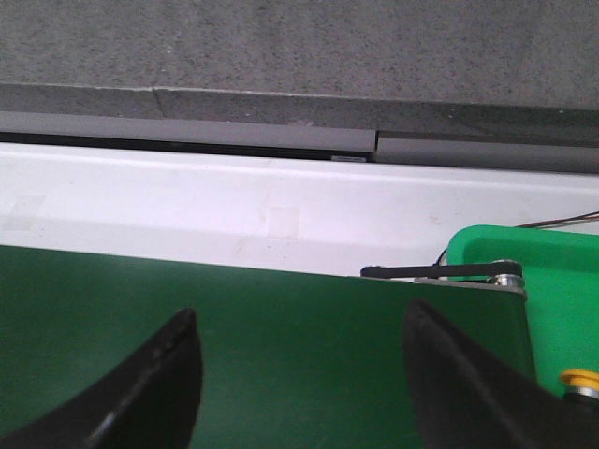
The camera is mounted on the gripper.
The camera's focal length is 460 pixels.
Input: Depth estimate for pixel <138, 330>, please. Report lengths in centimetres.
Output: roughly 33.2 cm
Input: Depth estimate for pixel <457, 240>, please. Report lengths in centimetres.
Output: roughly 40.2 cm
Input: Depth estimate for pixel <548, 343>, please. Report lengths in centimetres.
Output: roughly 37.7 cm
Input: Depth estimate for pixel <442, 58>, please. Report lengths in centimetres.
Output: roughly 45.7 cm
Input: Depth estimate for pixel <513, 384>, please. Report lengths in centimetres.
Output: roughly 7.5 cm
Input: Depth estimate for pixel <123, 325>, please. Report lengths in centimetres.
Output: roughly 33.5 cm
